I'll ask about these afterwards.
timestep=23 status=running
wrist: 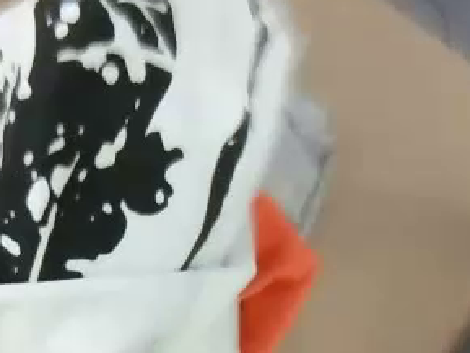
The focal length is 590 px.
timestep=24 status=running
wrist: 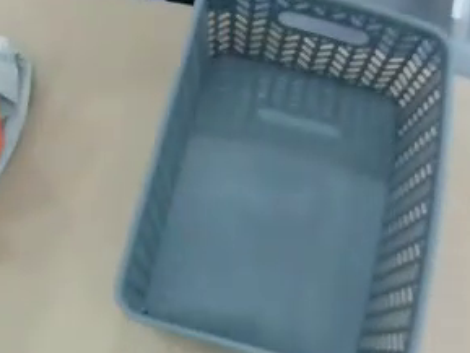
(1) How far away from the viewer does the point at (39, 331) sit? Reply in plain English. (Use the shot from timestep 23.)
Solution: Maybe 10.2 cm.
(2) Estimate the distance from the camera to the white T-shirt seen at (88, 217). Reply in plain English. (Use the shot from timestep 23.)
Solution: Around 10.8 cm.
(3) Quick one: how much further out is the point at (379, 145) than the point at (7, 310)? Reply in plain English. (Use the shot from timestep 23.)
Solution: by 27.6 cm
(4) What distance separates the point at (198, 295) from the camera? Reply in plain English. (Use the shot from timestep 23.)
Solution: Somewhere near 11.9 cm.
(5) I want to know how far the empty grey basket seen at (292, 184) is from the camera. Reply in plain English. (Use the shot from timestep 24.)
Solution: It's 56.2 cm away.
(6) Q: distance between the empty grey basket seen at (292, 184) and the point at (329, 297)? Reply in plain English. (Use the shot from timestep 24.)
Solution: That's roughly 11.1 cm.
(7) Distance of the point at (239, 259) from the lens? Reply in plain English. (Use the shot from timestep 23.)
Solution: The camera is 12.6 cm from the point at (239, 259).
